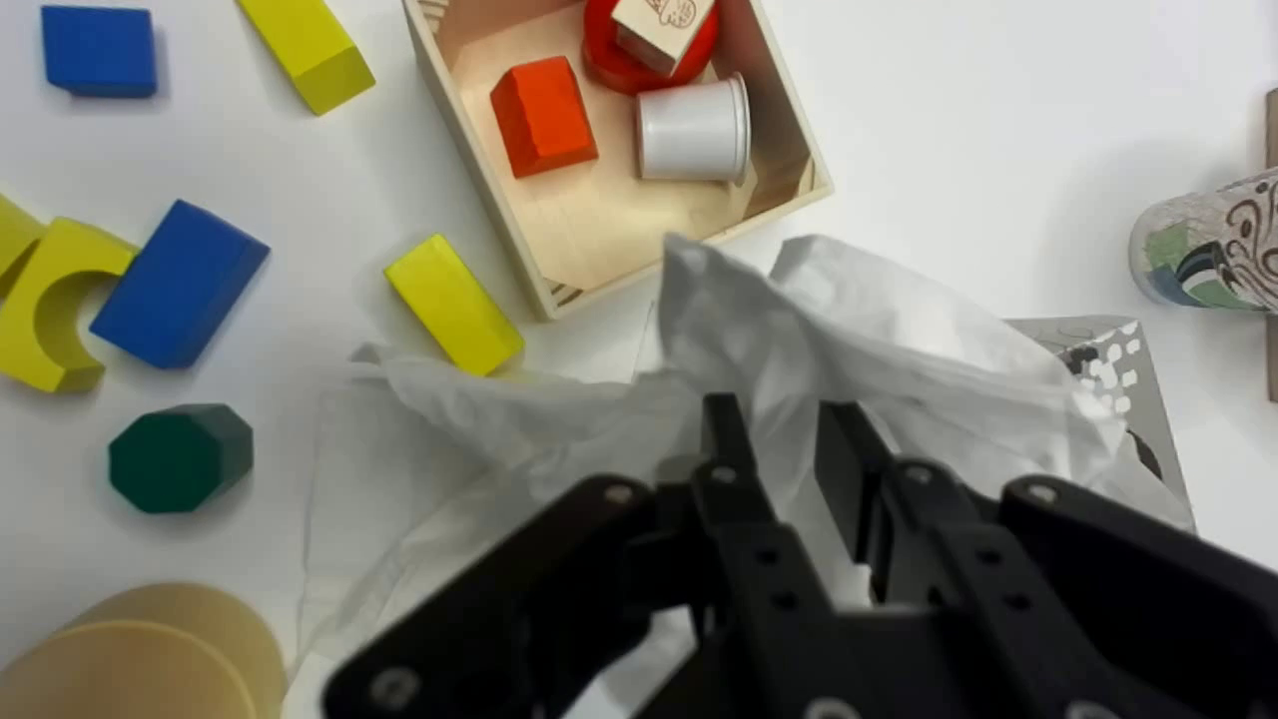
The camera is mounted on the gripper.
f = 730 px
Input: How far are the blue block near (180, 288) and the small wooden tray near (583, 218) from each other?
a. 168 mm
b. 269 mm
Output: a
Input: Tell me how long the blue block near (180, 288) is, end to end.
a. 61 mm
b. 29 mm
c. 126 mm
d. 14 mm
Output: a
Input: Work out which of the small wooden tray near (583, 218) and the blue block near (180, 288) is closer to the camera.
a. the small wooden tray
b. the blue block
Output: b
